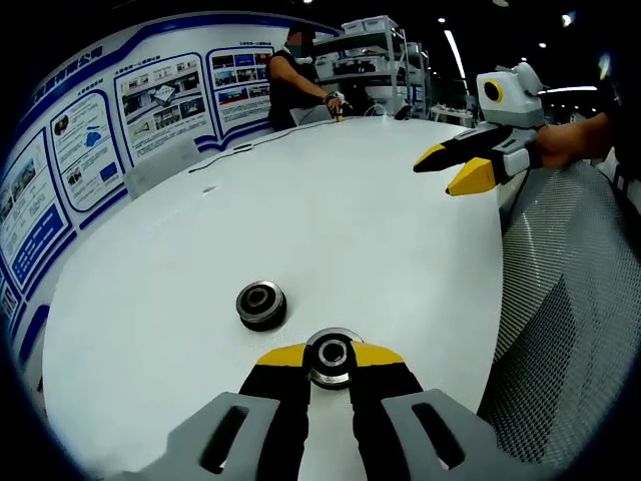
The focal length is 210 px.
Tell me if pixel <224, 118> is nearer to the camera than 400 cm. Return a boolean. Answer: true
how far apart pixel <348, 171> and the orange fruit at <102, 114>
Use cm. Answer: No orange fruit in view, so I can't say.
